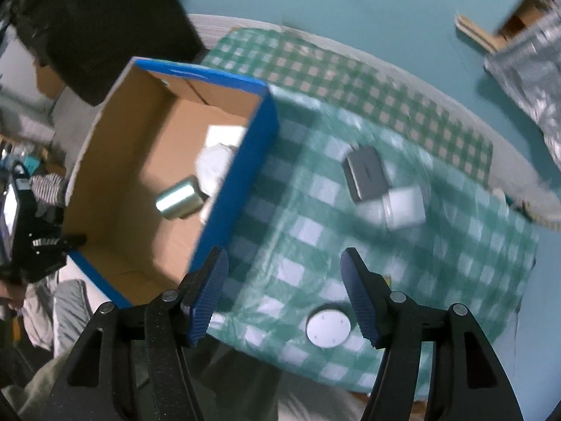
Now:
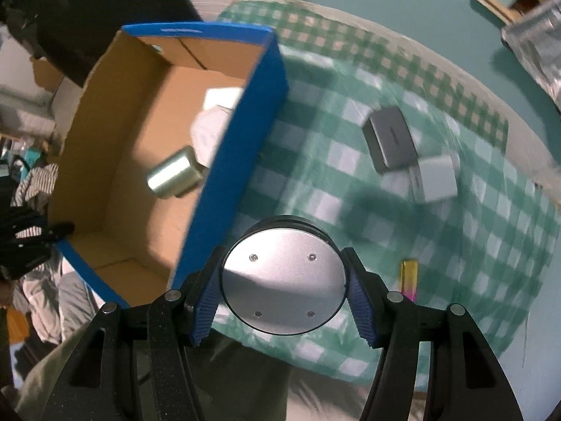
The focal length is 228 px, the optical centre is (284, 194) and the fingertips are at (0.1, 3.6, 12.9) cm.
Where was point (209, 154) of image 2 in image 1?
[212, 185]
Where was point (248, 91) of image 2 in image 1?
[247, 135]
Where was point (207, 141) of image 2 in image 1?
[209, 174]
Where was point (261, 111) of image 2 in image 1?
[256, 151]
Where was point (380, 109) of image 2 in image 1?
[357, 148]
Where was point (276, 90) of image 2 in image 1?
[269, 131]
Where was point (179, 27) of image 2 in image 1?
[187, 69]
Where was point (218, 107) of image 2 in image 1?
[220, 145]
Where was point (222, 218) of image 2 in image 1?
[220, 238]
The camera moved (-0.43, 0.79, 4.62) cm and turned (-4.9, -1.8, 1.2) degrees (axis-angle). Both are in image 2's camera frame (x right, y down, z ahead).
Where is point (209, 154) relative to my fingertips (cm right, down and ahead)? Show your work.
In image 1: (212, 185)
Lens distortion: too large to triangulate
Depth ≈ 21.0 cm
Right of the camera ≈ -7.3 cm
Down from the camera ≈ -3.9 cm
From the fingertips = (right, down, depth) − fingertips = (-7.3, -3.9, 21.0) − (0.1, 3.6, 12.9) = (-7.4, -7.5, 8.1) cm
If I closed now, would that point be between the fingertips? no
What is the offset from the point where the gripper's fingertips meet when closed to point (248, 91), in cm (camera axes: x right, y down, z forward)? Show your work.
In image 1: (247, 135)
Lens distortion: too large to triangulate
Depth ≈ 15.7 cm
Right of the camera ≈ -2.7 cm
Down from the camera ≈ -7.7 cm
From the fingertips = (right, down, depth) − fingertips = (-2.7, -7.7, 15.7) − (0.1, 3.6, 12.9) = (-2.8, -11.3, 2.8) cm
If I closed now, would that point be between the fingertips? no
